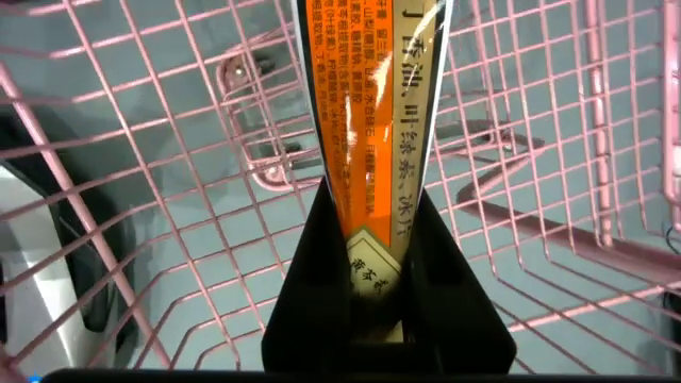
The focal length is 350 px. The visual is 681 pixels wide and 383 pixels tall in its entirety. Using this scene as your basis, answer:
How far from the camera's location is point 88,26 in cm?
65.9

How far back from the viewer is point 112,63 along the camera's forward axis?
683 mm

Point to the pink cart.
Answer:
(160, 213)

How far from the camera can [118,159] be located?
74.7 centimetres

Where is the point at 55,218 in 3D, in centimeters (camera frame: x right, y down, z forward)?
(-46.8, 4.0, 57.8)

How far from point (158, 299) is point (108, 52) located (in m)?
0.565

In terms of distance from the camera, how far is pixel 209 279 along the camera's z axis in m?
0.825

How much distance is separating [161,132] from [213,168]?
12.7 centimetres

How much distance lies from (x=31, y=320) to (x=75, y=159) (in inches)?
12.80

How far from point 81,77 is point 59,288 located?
403mm

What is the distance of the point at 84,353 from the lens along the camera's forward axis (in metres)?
0.632

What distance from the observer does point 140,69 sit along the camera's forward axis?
27.14 inches

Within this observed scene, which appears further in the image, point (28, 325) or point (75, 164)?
point (75, 164)

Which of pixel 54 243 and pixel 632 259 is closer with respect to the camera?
pixel 632 259

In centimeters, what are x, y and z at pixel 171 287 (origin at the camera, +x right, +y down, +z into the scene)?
(-40.8, 22.8, 85.4)

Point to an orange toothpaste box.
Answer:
(366, 96)

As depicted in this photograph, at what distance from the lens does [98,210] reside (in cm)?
76.8

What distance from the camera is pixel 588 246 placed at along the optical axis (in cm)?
30.5

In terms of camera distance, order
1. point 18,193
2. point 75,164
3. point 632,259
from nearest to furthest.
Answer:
point 632,259
point 18,193
point 75,164
